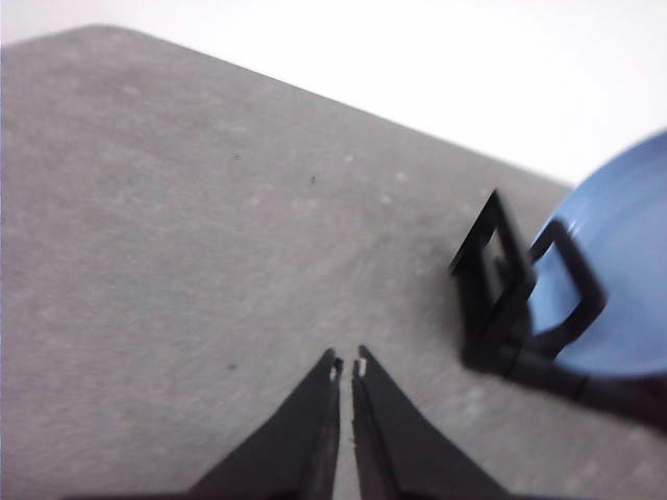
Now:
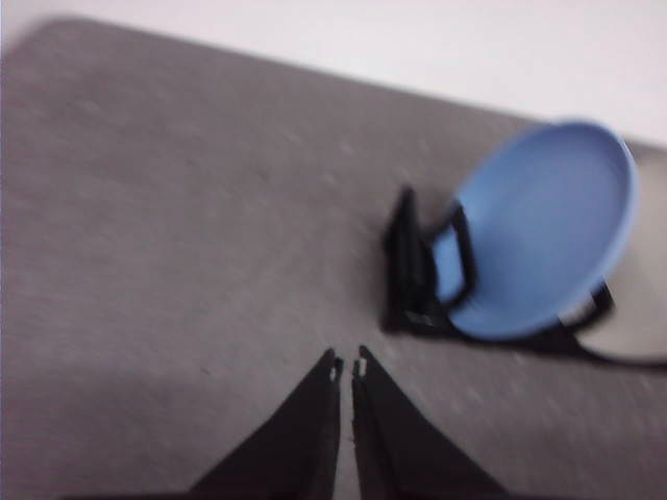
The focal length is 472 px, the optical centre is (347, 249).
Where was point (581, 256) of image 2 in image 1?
out of view
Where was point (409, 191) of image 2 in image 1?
[499, 196]
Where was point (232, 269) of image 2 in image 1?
[271, 260]
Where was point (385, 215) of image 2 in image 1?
[451, 242]
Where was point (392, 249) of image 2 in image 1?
[468, 271]
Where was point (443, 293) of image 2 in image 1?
[543, 324]
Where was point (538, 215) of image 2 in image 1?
out of view
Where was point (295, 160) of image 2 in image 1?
[348, 176]
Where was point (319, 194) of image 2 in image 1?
[375, 209]
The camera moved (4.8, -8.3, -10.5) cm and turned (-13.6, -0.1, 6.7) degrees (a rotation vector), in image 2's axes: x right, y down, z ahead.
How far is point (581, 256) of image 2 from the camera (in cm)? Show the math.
In image 1: out of view, so can't triangulate
Depth by eye ≈ 35.3 cm
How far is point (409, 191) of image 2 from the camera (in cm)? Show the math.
In image 1: (499, 196)
Lens distortion: small
Corrected for the turn = (499, 196) rotated by (13.6, 0.1, -6.7) degrees = (495, 58)
Shift in y = 58 - 191 = -133 px
Pixels from centre = 58 - 249 = -191 px
Depth = (focal length · move down - pixels from centre · move ahead) / shift = (472 · (-8.3) - (-191) · (-10.5)) / (-133) = (-3917.6 - 2005.5) / (-133) = -5923.1 / (-133) = 44.5 cm
